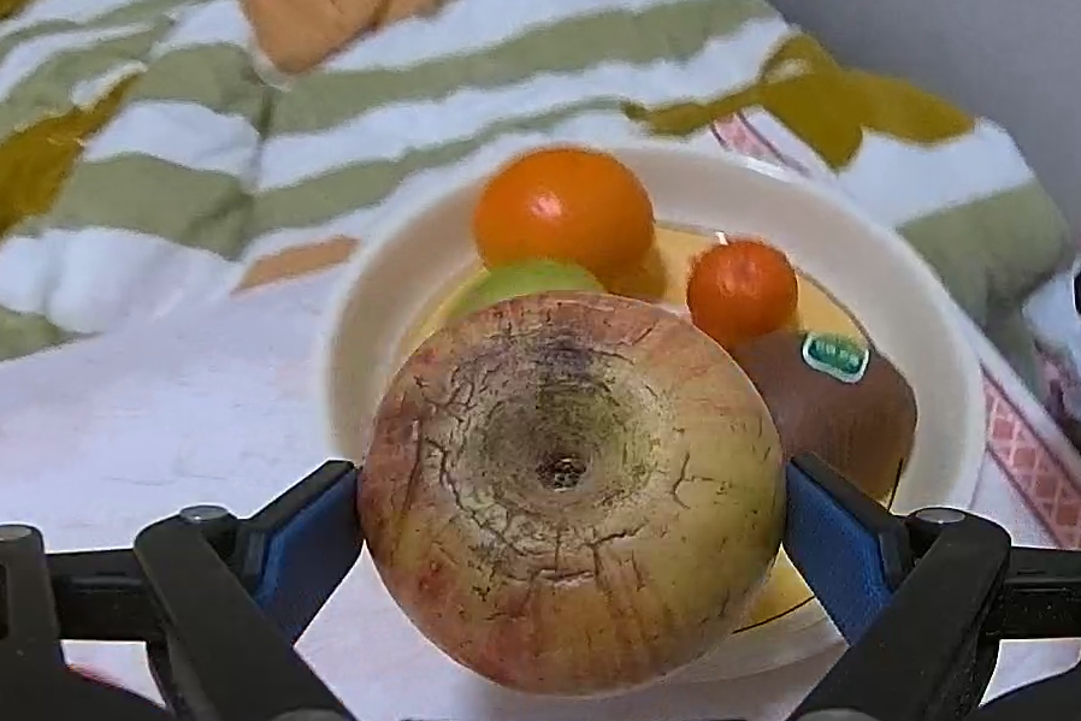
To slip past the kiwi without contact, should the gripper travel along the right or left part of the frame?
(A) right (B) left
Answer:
(B) left
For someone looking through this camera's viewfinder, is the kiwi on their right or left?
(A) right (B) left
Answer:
(A) right
